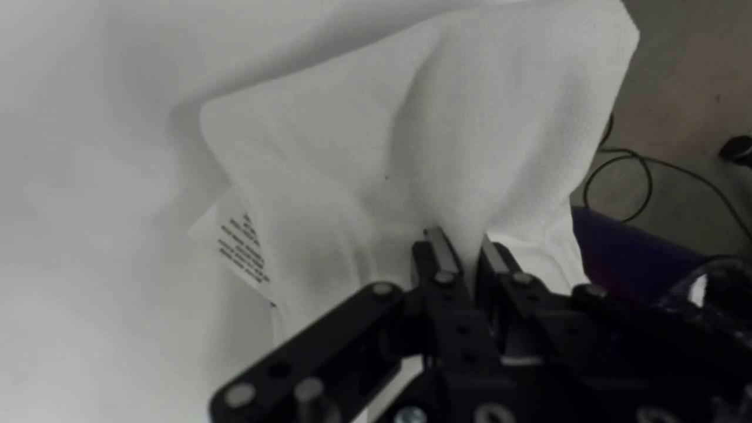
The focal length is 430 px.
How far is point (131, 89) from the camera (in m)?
0.18
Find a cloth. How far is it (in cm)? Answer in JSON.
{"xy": [435, 130], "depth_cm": 14.7}
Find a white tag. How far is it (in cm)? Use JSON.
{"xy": [223, 232], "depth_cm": 19.4}
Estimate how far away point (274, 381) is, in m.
0.09
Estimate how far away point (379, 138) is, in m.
0.15
